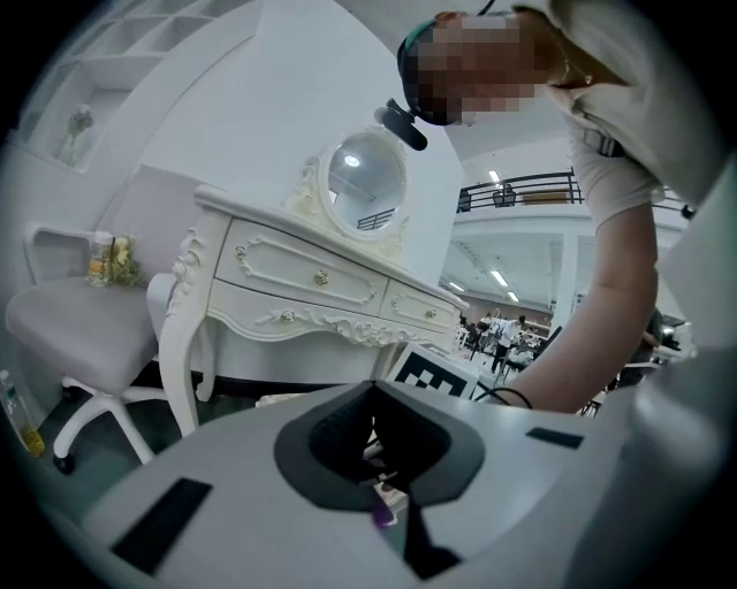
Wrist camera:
I wonder if the spot at pixel 466,281 is further away from the camera than the spot at pixel 418,247.
=> Yes
Report the depth value at the spot at pixel 521,307.
=> 5.16 meters
From the camera, how far is the spot at pixel 480,242?
=> 3.30 meters
